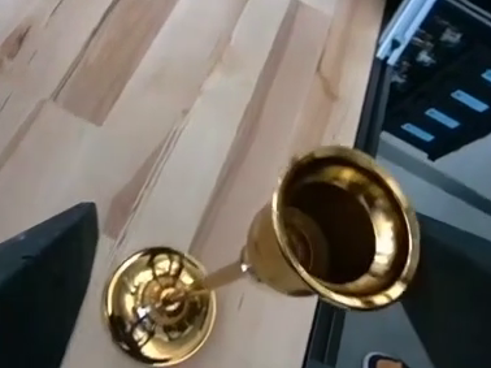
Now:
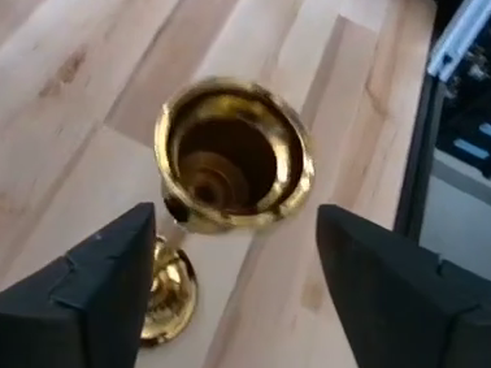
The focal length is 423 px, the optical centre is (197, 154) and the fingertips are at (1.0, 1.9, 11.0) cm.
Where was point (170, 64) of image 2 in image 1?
[122, 41]
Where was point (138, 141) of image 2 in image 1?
[86, 119]
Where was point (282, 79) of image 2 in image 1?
[235, 60]
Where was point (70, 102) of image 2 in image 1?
[13, 78]
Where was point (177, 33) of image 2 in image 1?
[129, 9]
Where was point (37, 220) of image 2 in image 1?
out of view
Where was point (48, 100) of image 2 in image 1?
out of view
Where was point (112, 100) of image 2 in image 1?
[59, 77]
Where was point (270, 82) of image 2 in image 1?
[223, 62]
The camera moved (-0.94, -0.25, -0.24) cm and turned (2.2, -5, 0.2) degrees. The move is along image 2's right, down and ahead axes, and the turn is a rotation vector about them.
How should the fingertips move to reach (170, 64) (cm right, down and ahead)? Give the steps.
Match in image 1: (122, 41)
Lens distortion: small, but there's too little parallax to triangulate reliably
Depth by eye ≈ 33.4 cm
Right of the camera = (x − centre x) × depth ÷ focal length = (170 − 197) × 33.4 ÷ 423 = -2.1 cm
Down from the camera = (y − centre y) × depth ÷ focal length = (64 − 154) × 33.4 ÷ 423 = -7.1 cm
Offset = (right, down, depth) − fingertips = (-2.1, -7.1, 33.4) − (1.0, 1.9, 11.0) = (-3.1, -9.0, 22.4) cm
Between the fingers? no
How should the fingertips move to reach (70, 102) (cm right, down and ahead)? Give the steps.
Match in image 1: (13, 78)
Lens distortion: small, but there's too little parallax to triangulate reliably
Depth by eye ≈ 30.0 cm
Right of the camera = (x − centre x) × depth ÷ focal length = (70 − 197) × 30.0 ÷ 423 = -9.0 cm
Down from the camera = (y − centre y) × depth ÷ focal length = (102 − 154) × 30.0 ÷ 423 = -3.7 cm
Offset = (right, down, depth) − fingertips = (-9.0, -3.7, 30.0) − (1.0, 1.9, 11.0) = (-10.0, -5.6, 19.0) cm
Between the fingers? no
